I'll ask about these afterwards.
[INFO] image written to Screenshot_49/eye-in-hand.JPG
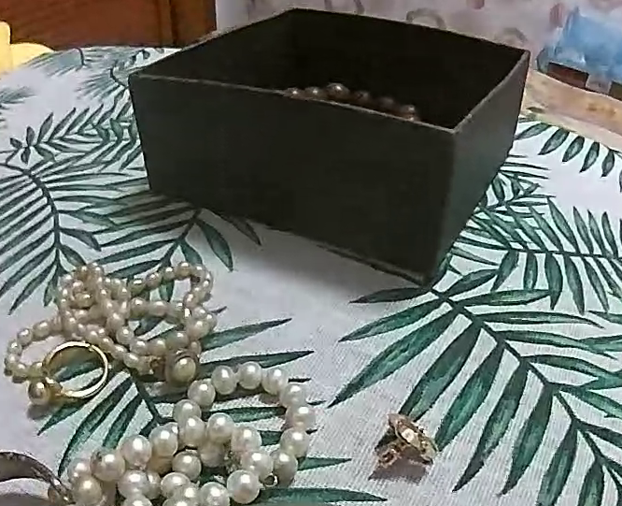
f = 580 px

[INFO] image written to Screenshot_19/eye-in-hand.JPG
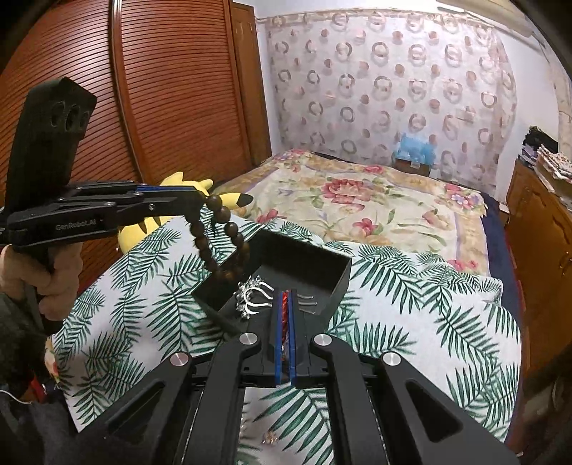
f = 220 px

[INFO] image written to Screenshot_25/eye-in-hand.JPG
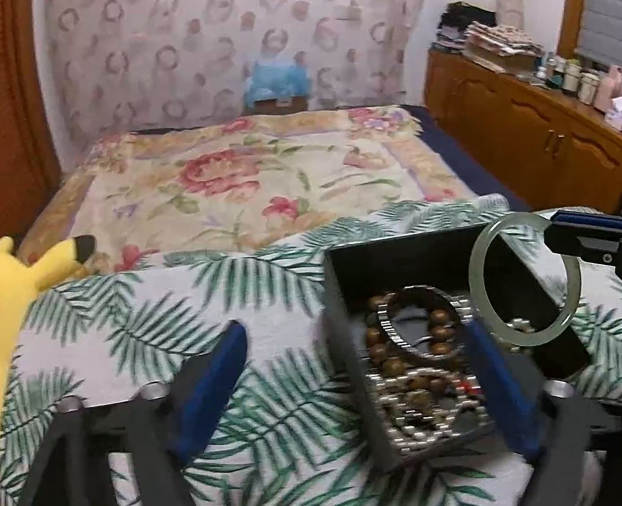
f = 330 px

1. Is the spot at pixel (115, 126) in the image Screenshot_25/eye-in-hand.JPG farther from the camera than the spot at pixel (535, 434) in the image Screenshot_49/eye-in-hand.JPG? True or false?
true
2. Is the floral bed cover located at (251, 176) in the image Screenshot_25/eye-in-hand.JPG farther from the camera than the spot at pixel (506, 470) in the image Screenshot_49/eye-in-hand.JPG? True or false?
true
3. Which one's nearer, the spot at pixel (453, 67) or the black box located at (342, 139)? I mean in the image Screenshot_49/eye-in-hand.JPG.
black box located at (342, 139)
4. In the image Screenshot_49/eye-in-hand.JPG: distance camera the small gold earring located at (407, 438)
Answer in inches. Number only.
5.4
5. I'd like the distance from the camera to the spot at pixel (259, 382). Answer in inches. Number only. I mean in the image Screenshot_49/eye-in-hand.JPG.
6.2
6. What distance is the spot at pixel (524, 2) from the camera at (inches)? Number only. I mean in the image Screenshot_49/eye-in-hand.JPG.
71.2
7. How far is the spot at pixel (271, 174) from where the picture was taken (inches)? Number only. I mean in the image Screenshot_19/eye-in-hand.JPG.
47.1
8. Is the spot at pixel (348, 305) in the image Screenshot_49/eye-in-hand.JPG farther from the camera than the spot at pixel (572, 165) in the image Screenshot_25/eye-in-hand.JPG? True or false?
false
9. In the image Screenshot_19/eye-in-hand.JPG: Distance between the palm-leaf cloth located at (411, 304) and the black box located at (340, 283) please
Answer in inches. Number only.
4.4
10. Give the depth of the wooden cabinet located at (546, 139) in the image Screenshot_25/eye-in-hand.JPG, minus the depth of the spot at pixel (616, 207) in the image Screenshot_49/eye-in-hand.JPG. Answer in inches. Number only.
33.2
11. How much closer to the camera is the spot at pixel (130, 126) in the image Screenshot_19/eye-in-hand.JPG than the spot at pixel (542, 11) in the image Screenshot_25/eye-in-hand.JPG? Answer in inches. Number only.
19.0
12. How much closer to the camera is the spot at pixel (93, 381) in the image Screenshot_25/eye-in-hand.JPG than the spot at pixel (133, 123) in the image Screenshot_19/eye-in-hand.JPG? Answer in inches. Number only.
19.2
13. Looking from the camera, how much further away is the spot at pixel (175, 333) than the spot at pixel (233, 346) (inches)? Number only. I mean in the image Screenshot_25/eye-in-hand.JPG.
4.7
